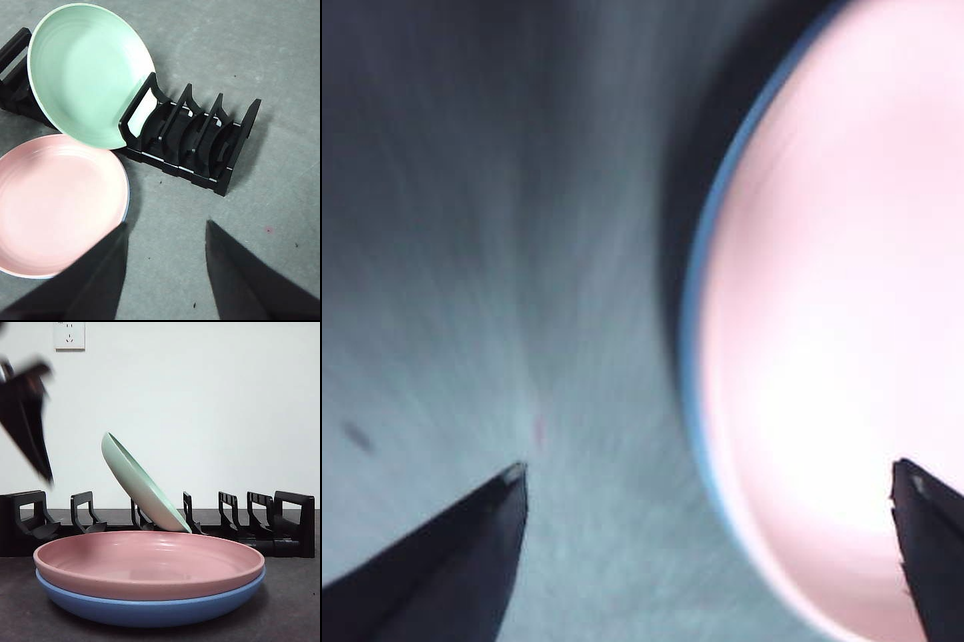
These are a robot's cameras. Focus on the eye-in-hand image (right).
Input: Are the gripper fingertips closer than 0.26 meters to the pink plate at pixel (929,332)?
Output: Yes.
